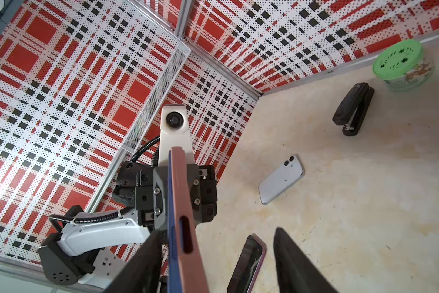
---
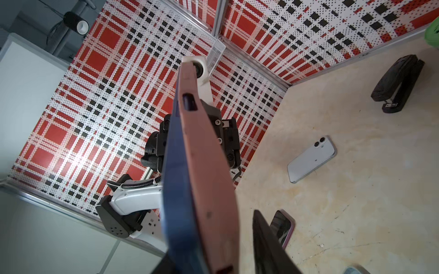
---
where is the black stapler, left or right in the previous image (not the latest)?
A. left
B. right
B
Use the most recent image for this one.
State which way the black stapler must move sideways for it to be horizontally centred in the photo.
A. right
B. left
B
